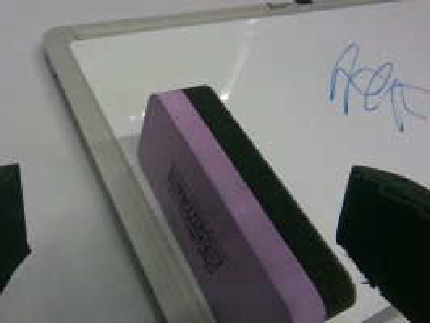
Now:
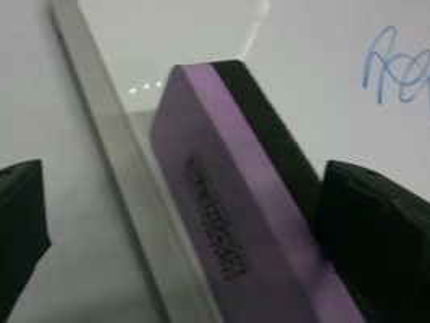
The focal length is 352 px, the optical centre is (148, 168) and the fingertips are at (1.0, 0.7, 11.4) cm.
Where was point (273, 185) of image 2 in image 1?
[238, 187]
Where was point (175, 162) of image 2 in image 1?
[159, 176]
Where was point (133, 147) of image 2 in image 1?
[124, 167]
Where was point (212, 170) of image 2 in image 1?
[188, 178]
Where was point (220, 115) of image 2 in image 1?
[191, 132]
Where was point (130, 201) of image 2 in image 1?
[123, 214]
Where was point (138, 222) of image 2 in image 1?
[132, 232]
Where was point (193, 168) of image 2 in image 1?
[174, 179]
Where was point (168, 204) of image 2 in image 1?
[157, 214]
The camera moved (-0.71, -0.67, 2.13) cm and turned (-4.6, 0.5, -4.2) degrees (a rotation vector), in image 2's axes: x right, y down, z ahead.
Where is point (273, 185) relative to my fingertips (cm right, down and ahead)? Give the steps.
In image 1: (238, 187)
Lens distortion: small
Without the rotation = (238, 187) rotated by (4.6, -0.5, 4.2) degrees = (234, 165)
Shift in x = 234 - 273 = -39 px
Pixels from centre = 234 - 148 = 86 px
Depth = (focal length * move right - pixels from centre * move ahead) / shift = (352 * (-0.71) - 86 * 2.13) / (-39) = (-249.92 - 183.18) / (-39) = -433.1 / (-39) = 11.1 cm
Right of the camera = (x - centre x) * depth / focal length = (273 - 148) * 11.1 / 352 = 3.9 cm
Down from the camera = (y - centre y) * depth / focal length = (185 - 168) * 11.1 / 352 = 0.5 cm
Offset = (right, down, depth) - fingertips = (3.9, 0.5, 11.1) - (1.0, 0.7, 11.4) = (2.9, -0.2, -0.3) cm
Would the fingertips close on that exact spot? maybe
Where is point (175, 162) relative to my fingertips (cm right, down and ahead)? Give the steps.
In image 1: (159, 176)
Lens distortion: small
Without the rotation = (159, 176) rotated by (4.6, -0.5, 4.2) degrees = (156, 148)
Shift in x = 156 - 175 = -19 px
Pixels from centre = 156 - 148 = 8 px
Depth = (focal length * move right - pixels from centre * move ahead) / shift = (352 * (-0.71) - 8 * 2.13) / (-19) = (-249.92 - 17.04) / (-19) = -266.96 / (-19) = 14.1 cm
Right of the camera = (x - centre x) * depth / focal length = (175 - 148) * 14.1 / 352 = 1.1 cm
Down from the camera = (y - centre y) * depth / focal length = (162 - 168) * 14.1 / 352 = -0.2 cm
Offset = (right, down, depth) - fingertips = (1.1, -0.2, 14.1) - (1.0, 0.7, 11.4) = (0.1, -0.9, 2.7) cm
Would the fingertips close on that exact spot? no
